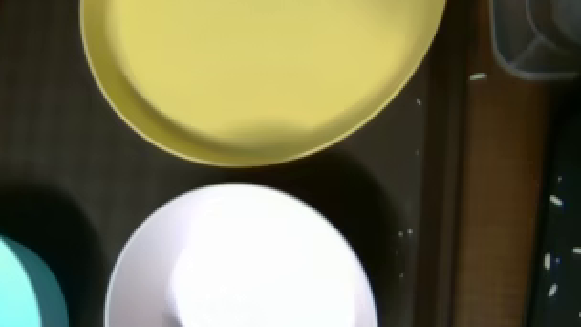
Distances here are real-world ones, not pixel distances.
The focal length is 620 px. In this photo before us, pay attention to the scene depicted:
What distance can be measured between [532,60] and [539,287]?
100 millimetres

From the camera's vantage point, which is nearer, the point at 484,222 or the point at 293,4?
the point at 484,222

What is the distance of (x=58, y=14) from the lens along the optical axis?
34.9cm

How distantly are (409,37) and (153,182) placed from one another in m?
0.145

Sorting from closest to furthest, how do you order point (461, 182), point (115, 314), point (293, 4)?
point (115, 314), point (461, 182), point (293, 4)

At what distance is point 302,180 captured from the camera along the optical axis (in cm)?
31.0

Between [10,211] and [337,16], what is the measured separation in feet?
0.689

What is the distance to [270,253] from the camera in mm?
301

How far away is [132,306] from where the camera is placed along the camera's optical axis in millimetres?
284

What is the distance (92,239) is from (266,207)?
10.6cm

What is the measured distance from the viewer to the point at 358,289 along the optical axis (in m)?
0.272

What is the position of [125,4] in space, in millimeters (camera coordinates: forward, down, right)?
(336, -88, -91)

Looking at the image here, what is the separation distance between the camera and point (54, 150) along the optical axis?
0.339 meters

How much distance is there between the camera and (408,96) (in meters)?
0.306

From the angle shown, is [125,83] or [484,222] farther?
[125,83]

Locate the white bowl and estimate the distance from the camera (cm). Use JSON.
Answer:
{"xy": [239, 320], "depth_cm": 30.3}

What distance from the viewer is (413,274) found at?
295 millimetres

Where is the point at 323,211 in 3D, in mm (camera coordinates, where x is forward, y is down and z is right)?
(305, 23, 15)
